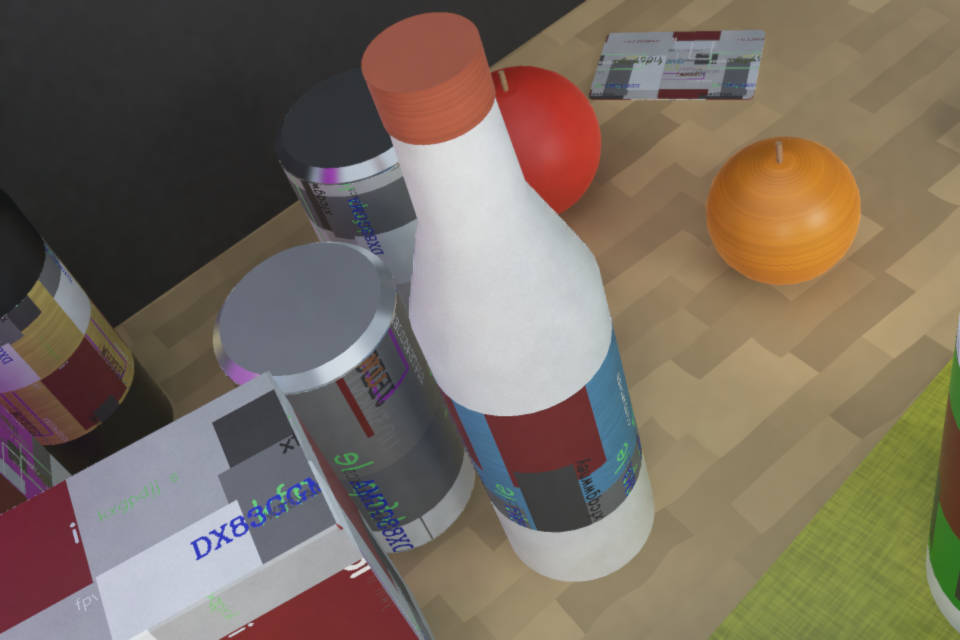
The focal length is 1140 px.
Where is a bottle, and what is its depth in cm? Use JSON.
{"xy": [510, 312], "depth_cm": 31.8}
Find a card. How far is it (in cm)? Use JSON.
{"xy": [679, 65], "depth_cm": 60.1}
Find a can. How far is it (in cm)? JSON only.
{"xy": [352, 383], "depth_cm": 37.3}
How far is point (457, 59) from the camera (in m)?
0.271
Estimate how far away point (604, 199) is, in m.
0.554
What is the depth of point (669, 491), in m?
0.447
